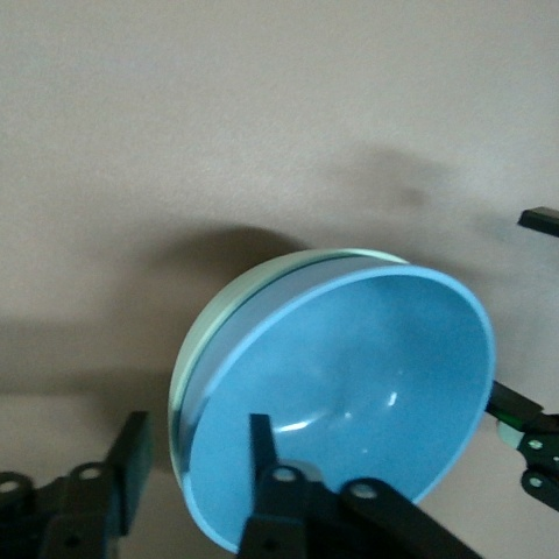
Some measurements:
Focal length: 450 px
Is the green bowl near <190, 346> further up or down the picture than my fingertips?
up
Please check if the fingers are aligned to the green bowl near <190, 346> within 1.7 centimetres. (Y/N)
N
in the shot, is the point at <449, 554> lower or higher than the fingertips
lower
